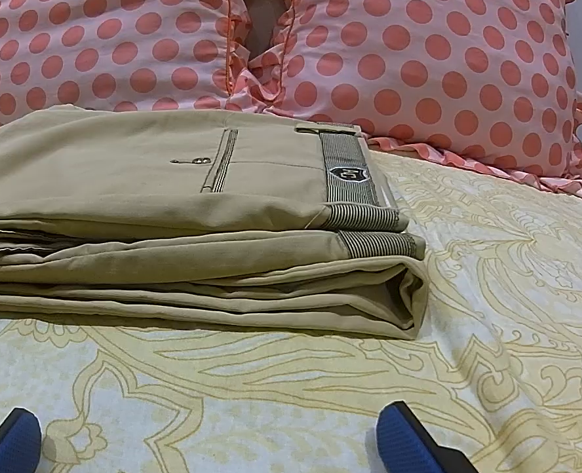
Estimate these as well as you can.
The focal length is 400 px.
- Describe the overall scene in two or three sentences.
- Folded khaki clothing with a striped inner waistband lies on a pale yellow and white patterned sheet. Behind it are pink pillows with darker polka dots and ruffled edges. Two blue and black gripper tips show at the bottom of the view.
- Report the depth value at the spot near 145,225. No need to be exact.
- The spot near 145,225 sits about 0.13 m away.
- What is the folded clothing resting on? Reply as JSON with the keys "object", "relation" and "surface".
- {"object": "folded clothing", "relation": "on", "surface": "patterned bedsheet"}
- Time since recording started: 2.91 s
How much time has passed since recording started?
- 2.91 s have passed since recording started.
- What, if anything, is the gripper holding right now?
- The gripper is not holding anything.
